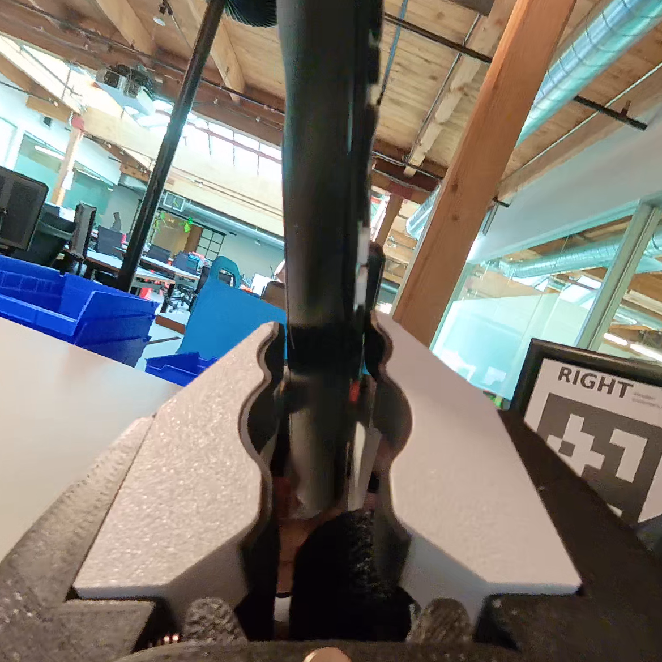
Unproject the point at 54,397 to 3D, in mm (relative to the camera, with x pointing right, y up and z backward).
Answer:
(-270, -69, -438)

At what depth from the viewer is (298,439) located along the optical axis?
0.136 m

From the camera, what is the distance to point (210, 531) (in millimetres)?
68

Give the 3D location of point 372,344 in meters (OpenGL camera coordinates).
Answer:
(0.011, -0.005, -0.126)

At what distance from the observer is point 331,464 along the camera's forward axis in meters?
0.138

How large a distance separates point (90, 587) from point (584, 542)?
0.235 feet

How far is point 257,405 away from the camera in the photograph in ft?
0.321

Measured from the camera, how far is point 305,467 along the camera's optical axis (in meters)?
0.139

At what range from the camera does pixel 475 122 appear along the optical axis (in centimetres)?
176.2

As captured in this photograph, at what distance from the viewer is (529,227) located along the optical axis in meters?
4.467

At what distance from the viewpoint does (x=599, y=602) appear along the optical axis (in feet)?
0.189

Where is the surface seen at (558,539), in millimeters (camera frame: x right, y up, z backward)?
(34, -32, -66)

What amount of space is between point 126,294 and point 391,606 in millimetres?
866

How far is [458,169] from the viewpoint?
1762mm
